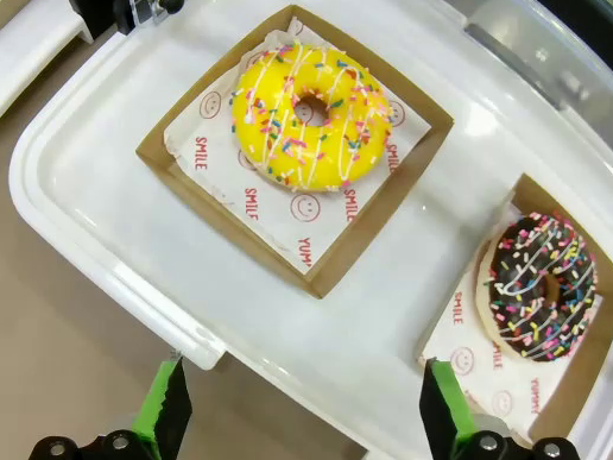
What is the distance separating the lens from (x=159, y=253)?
0.24 meters

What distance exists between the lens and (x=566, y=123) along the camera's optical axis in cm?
31.3

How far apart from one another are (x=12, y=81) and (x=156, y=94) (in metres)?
0.10

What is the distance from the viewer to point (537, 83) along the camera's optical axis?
0.30 m

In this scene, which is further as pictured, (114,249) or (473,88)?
(473,88)

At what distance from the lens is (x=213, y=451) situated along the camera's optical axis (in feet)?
0.77

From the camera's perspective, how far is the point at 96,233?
0.779ft

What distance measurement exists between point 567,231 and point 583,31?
191mm

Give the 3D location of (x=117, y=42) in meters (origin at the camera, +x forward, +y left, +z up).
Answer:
(0.244, 0.121, 0.124)

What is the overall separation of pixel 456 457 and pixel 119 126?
0.26m

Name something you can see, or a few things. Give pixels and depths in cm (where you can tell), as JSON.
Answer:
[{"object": "chocolate sprinkled donut", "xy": [542, 287], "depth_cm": 24.5}, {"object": "yellow sprinkled donut", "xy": [308, 113]}]

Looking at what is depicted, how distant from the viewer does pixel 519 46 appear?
282 millimetres

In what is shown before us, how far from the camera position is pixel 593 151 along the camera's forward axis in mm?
313

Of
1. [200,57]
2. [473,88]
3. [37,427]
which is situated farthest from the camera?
[473,88]

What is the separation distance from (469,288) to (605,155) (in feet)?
0.64

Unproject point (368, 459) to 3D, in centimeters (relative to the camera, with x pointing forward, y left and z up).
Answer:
(22.1, -3.7, -13.0)

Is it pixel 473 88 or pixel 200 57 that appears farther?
pixel 473 88

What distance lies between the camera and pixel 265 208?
25.6 cm
